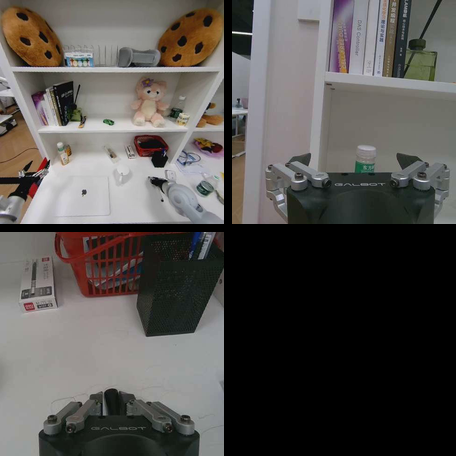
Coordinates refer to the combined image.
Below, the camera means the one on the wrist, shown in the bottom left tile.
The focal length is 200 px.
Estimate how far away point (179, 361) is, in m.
0.25
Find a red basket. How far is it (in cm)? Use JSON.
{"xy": [99, 265], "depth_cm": 29.1}
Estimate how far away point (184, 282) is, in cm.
22.2
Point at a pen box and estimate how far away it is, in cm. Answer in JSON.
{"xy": [38, 284], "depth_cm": 33.2}
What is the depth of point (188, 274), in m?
0.21
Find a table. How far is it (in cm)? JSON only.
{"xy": [69, 357], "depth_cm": 26.4}
